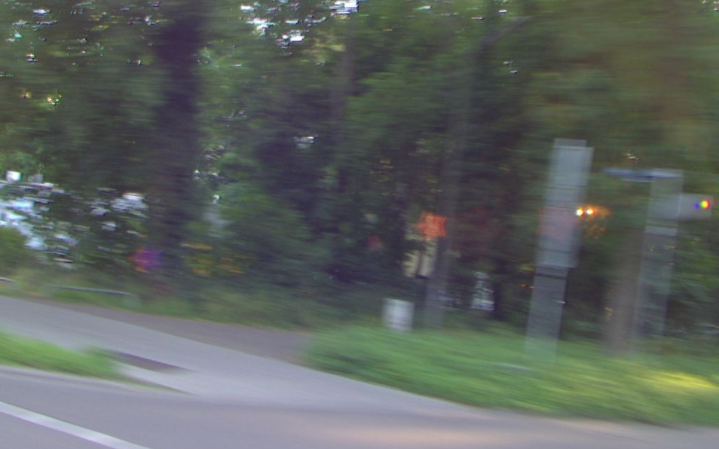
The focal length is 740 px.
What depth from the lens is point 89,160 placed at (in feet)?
63.6

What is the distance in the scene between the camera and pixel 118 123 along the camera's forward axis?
1982cm

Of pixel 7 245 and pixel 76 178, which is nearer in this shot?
pixel 76 178

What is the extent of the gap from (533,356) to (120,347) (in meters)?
6.72

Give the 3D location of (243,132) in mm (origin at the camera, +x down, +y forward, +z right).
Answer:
(-3206, 26957, -4275)

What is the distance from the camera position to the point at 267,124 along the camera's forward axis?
87.9 feet

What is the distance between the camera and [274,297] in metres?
18.5

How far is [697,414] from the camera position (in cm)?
1314

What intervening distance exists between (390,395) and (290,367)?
1854 millimetres

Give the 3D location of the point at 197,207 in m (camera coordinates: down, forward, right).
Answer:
(-0.41, 17.84, -3.97)

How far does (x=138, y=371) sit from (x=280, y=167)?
18.6 meters

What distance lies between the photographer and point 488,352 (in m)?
13.6

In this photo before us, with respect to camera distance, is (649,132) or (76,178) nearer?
(649,132)

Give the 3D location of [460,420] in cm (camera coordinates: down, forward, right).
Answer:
(243, 969, 127)

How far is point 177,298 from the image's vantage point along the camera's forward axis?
17.1 m

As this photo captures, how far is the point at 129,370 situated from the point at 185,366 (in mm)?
1446

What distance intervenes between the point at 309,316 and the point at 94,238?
614 centimetres

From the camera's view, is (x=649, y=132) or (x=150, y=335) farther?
(x=649, y=132)

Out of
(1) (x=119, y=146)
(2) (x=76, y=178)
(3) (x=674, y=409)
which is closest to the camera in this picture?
(3) (x=674, y=409)

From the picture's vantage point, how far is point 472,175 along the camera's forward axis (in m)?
22.3

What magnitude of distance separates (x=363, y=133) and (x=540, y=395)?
13887 millimetres

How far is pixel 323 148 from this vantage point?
90.8 feet

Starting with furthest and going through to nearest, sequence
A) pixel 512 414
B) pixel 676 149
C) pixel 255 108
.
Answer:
pixel 255 108
pixel 676 149
pixel 512 414
